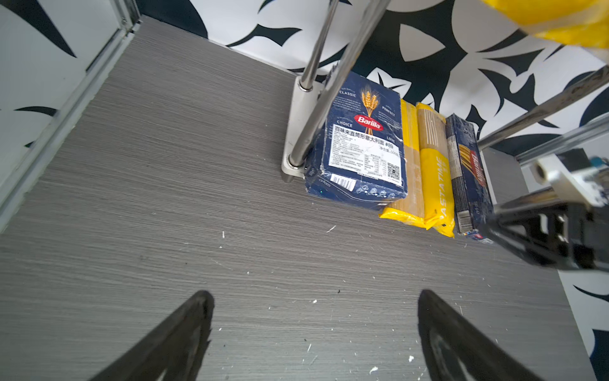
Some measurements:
Work out how far the gripper fingertips are from the slim barilla box at pixel (x=354, y=164). (in millimeters) That's about 226mm.
side-to-side offset of the yellow pasta package at pixel (x=438, y=201) from fingertips
(in millimeters) From here, 228mm to the right.
What distance is the yellow pasta package at pixel (x=438, y=201) from the camera at? (in millimeters) The yellow pasta package at pixel (x=438, y=201) sits about 378mm away.
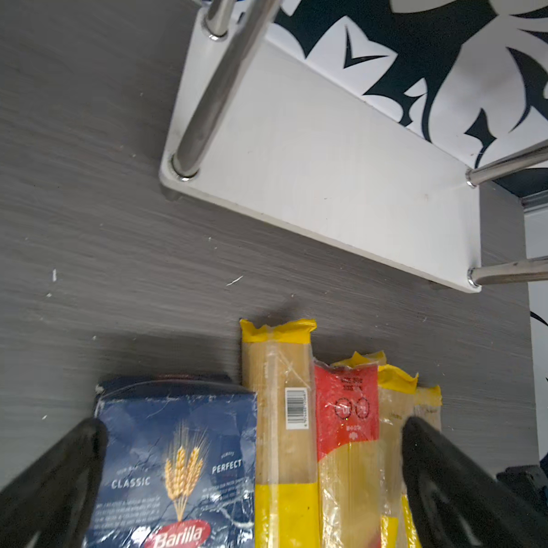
Work out how far the gripper fingertips are from the Barilla pack at pixel (x=176, y=492). (in millimeters) That's about 197mm.
side-to-side offset of the white label at pixel (x=294, y=394) from fingertips
(in millimeters) From here, 51mm to the right.
What distance is the white label at pixel (x=294, y=394) from the camera at? (in millimeters) The white label at pixel (x=294, y=394) sits about 329mm away.
